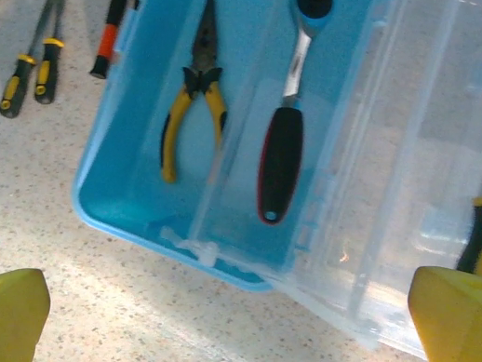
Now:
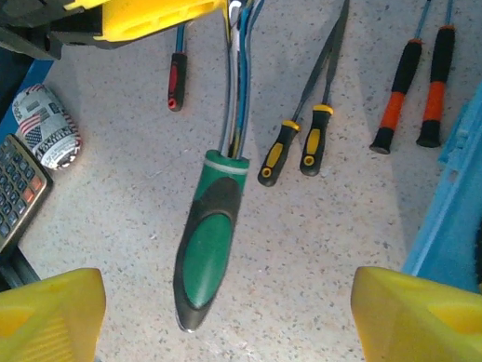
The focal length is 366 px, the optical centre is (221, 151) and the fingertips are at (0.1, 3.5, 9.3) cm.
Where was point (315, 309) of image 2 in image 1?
[58, 217]
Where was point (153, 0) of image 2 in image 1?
out of view
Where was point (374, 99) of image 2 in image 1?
[96, 31]
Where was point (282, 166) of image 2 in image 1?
[23, 97]
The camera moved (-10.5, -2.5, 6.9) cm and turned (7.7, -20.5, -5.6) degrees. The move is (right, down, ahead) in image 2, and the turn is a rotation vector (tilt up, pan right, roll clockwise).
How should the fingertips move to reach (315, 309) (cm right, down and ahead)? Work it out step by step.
Same point in image 1: (58, 217)
Lens distortion: small
Corrected for the turn = (58, 217) rotated by (-7.7, 20.5, 5.6) degrees = (189, 252)
Parallax in x = 189 − 315 = -126 px
Pixels from centre = 189 − 221 = -32 px
Depth = (focal length × move right − pixels from centre × move ahead) / parallax = (366 × (-10.5) − (-32) × 6.9) / (-126) = (-3843 − (-220.8)) / (-126) = -3622.2 / (-126) = 28.7 cm
Right of the camera = (x − centre x) × depth / focal length = (315 − 221) × 28.7 / 366 = 7.4 cm
Down from the camera = (y − centre y) × depth / focal length = (309 − 151) × 28.7 / 366 = 12.4 cm
From the fingertips = (right, down, depth) − fingertips = (7.4, 12.4, 28.7) − (0.1, 3.5, 9.3) = (7.3, 8.9, 19.4) cm
Between the fingers? no
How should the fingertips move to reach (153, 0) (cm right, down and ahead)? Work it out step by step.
Same point in image 1: out of view, so can't triangulate
Estimated depth ≈ 11.8 cm
Right of the camera = (x − centre x) × depth / focal length = (153 − 221) × 11.8 / 366 = -2.2 cm
Down from the camera = (y − centre y) × depth / focal length = (0 − 151) × 11.8 / 366 = -4.9 cm
From the fingertips = (right, down, depth) − fingertips = (-2.2, -4.9, 11.8) − (0.1, 3.5, 9.3) = (-2.3, -8.4, 2.5) cm
Between the fingers? no
